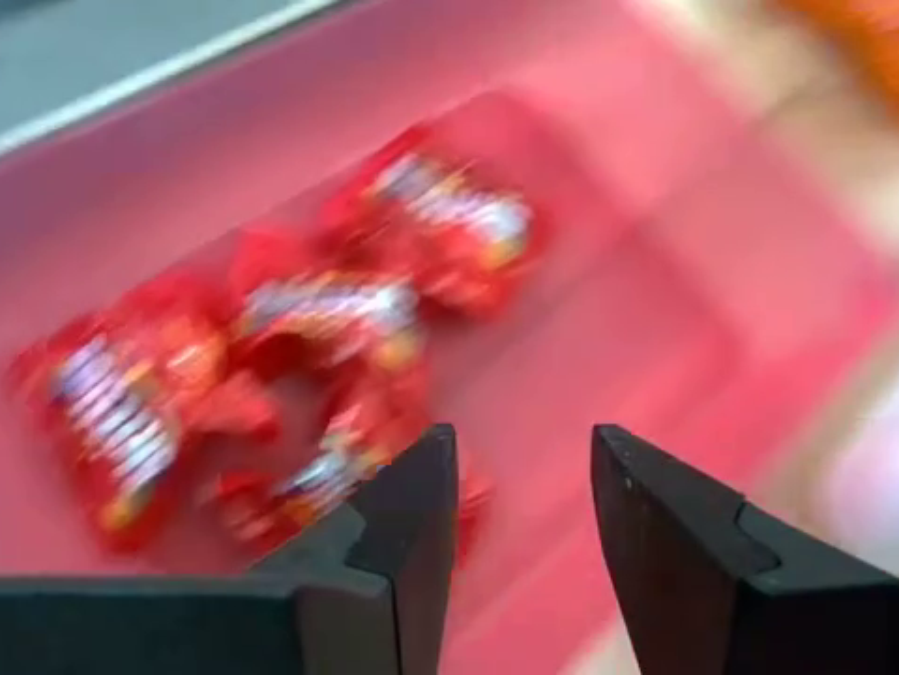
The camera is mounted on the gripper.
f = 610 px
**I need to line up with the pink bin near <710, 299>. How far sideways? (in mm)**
91 right

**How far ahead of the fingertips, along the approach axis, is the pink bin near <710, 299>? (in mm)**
153

